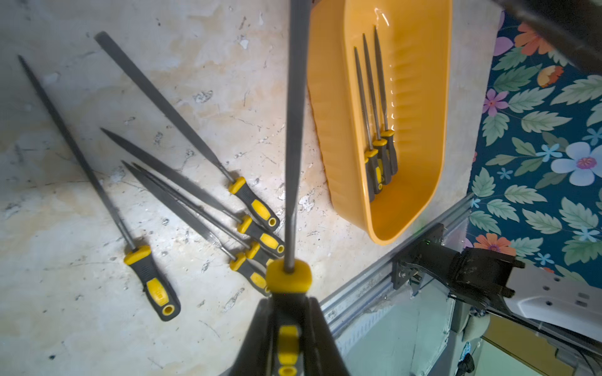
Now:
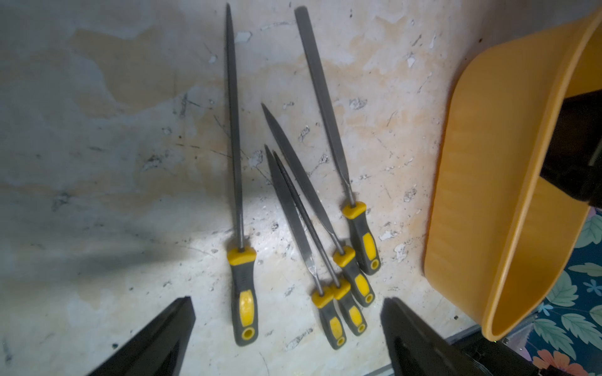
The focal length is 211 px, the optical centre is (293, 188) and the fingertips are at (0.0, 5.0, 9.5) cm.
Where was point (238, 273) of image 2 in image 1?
[138, 269]
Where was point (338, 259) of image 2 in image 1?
[239, 228]
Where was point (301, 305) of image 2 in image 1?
[224, 273]
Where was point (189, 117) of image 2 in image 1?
[30, 162]
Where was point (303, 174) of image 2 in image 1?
[173, 172]
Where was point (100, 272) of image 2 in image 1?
[6, 308]
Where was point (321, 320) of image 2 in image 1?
[246, 279]
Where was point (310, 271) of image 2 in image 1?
[216, 245]
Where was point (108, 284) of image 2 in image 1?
[20, 315]
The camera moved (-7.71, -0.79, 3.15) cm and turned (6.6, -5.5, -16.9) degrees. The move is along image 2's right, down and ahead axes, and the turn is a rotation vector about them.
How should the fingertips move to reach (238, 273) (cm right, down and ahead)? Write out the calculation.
In image 1: (138, 269)
Lens distortion: small
With the camera's turn undone = (138, 269) rotated by (-6.6, 5.5, 16.9) degrees = (143, 246)
Parallax in x = 143 − 238 = -95 px
Pixels from centre = 143 − 293 = -150 px
Depth = (focal length × move right − pixels from centre × move ahead) ÷ parallax = (211 × (-7.71) − (-150) × 3.15) ÷ (-95) = (-1626.81 − (-472.5)) ÷ (-95) = -1154.31 ÷ (-95) = 12.2 cm
Right of the camera ≈ -3.2 cm
Down from the camera ≈ 4.6 cm
From the fingertips = (right, down, depth) − fingertips = (-3.2, 4.6, 12.2) − (0.0, 5.0, 9.5) = (-3.2, -0.4, 2.7) cm
Between the fingers? no
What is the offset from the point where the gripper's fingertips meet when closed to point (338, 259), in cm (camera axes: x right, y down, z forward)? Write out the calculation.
In image 1: (239, 228)
Lens distortion: small
With the camera's turn undone = (239, 228) rotated by (-6.6, 5.5, 16.9) degrees = (246, 238)
Parallax in x = 246 − 338 = -92 px
Pixels from centre = 246 − 293 = -47 px
Depth = (focal length × move right − pixels from centre × move ahead) ÷ parallax = (211 × (-7.71) − (-47) × 3.15) ÷ (-92) = (-1626.81 − (-148.05)) ÷ (-92) = -1478.76 ÷ (-92) = 16.1 cm
Right of the camera ≈ 3.5 cm
Down from the camera ≈ 5.1 cm
From the fingertips = (right, down, depth) − fingertips = (3.5, 5.1, 16.1) − (0.0, 5.0, 9.5) = (3.5, 0.1, 6.6) cm
Between the fingers? no
